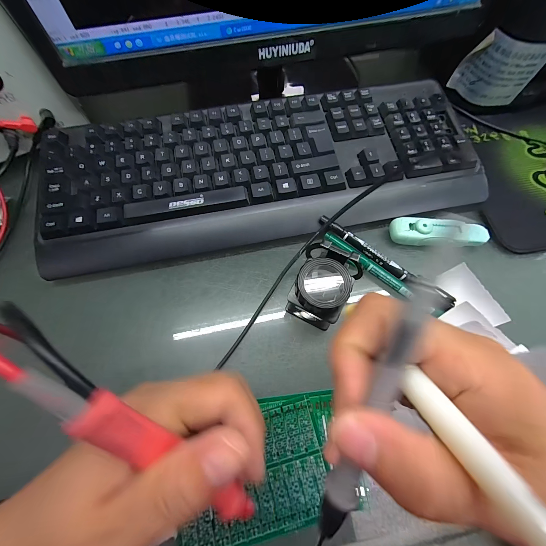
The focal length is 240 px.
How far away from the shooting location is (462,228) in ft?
0.751

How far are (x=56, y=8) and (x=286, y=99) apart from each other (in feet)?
0.660

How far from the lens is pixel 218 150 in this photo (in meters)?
0.238

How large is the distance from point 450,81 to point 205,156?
0.326 meters

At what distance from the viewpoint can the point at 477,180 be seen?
24.9 centimetres

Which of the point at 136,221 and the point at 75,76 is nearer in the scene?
the point at 136,221

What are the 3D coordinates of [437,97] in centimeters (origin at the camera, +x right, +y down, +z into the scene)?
(18.2, -19.4, 26.4)

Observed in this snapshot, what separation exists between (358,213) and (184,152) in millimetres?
186

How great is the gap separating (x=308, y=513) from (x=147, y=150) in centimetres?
32.3

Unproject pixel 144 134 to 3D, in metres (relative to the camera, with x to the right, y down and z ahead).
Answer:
(-0.130, -0.141, 0.243)

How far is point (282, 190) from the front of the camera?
0.228 m

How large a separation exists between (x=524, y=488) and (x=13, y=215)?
0.408 metres

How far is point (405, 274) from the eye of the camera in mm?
211

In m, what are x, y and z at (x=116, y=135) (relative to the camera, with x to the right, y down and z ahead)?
(-0.159, -0.140, 0.243)

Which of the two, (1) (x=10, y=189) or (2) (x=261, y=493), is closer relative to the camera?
(2) (x=261, y=493)

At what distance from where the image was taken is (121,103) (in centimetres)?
39.6

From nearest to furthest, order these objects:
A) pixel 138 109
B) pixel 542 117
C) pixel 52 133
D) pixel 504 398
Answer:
1. pixel 504 398
2. pixel 52 133
3. pixel 542 117
4. pixel 138 109

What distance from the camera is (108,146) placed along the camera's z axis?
238mm

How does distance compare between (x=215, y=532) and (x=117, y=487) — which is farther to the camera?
(x=215, y=532)

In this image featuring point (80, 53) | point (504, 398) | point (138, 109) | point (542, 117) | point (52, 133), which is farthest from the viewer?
point (138, 109)

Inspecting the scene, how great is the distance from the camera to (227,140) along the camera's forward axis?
9.52 inches

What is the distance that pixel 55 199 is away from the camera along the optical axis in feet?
0.723

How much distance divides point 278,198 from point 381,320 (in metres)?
0.170
